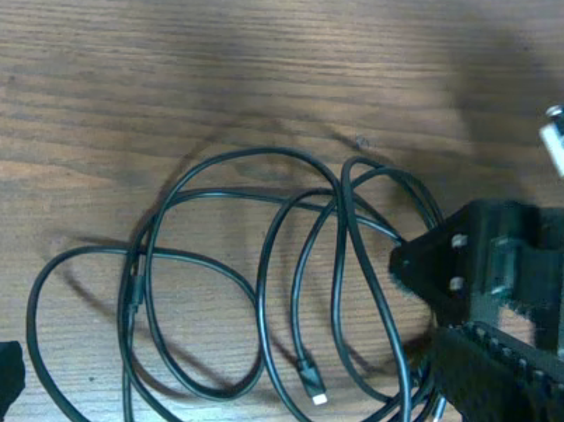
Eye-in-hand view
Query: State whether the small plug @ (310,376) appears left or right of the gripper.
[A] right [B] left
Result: A
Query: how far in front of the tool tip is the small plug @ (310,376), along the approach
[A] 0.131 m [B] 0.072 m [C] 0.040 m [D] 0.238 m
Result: A
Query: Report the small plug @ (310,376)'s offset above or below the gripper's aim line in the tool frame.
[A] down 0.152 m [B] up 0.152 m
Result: A
